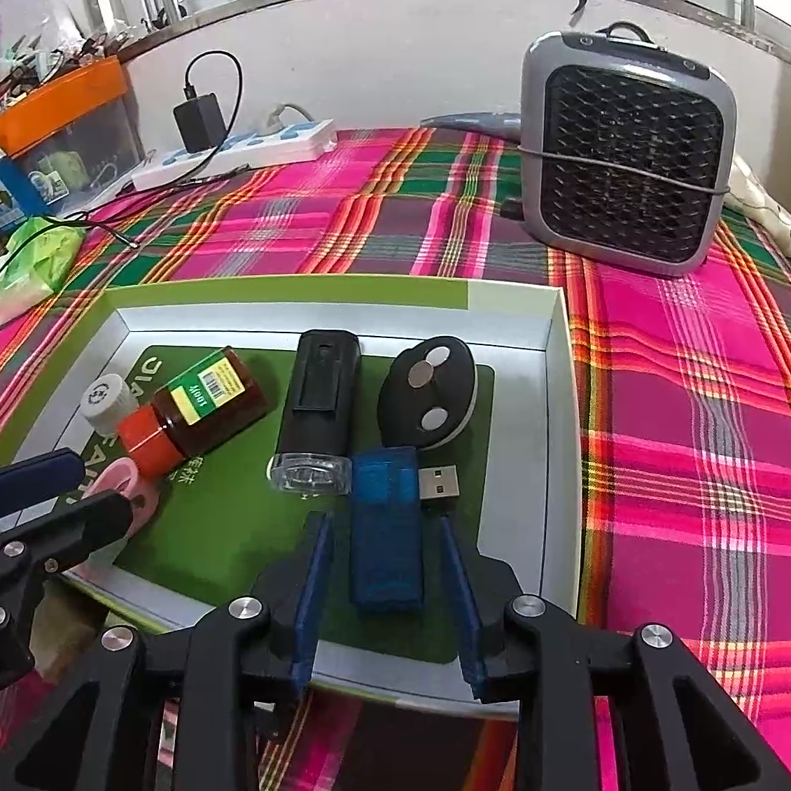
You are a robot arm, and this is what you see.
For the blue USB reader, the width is 2.1 cm.
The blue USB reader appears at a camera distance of 12.3 cm.
